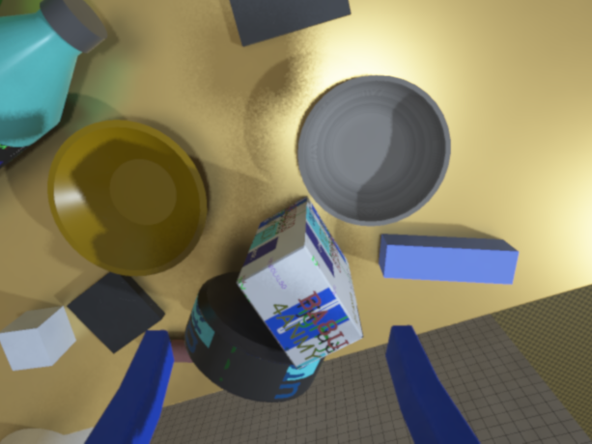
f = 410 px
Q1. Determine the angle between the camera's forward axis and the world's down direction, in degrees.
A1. ~18 deg

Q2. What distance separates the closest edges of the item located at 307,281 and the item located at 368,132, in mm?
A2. ~5 millimeters

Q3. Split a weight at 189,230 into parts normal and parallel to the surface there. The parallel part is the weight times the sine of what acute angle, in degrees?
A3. ~48 deg

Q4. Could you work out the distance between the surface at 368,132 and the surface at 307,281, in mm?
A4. ~111 millimeters

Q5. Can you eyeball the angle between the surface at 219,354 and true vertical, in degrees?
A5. ~65 deg

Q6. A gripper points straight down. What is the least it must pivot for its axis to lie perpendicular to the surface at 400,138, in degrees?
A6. ~2 deg

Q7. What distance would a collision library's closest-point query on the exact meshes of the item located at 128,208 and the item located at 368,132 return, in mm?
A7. ~58 millimeters

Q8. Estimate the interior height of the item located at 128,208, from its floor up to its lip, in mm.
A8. ~25 millimeters

